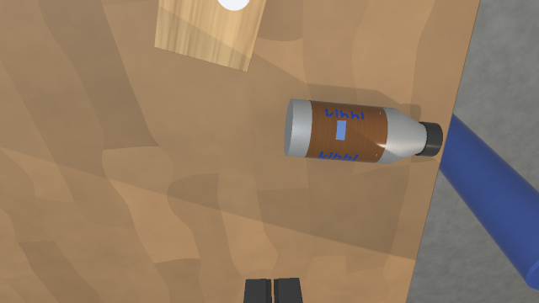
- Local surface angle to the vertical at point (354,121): 39 degrees
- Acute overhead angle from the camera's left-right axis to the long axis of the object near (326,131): 6 degrees
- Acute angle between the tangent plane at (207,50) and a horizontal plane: 0 degrees
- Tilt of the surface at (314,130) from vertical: 62 degrees
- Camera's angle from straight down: 33 degrees
